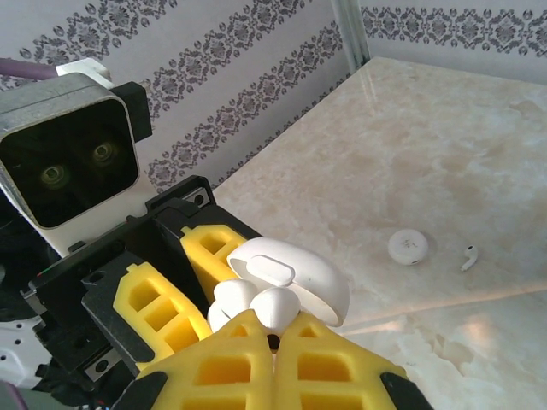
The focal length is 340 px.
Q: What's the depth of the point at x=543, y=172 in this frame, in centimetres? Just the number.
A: 43.4
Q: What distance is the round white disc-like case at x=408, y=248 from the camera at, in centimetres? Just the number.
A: 42.7
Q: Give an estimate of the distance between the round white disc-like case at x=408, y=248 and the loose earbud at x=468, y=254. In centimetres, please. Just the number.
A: 6.8
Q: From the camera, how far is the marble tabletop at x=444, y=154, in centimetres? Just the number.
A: 52.0
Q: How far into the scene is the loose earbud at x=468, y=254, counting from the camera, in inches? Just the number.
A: 15.9
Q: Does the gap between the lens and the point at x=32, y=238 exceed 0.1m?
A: Yes
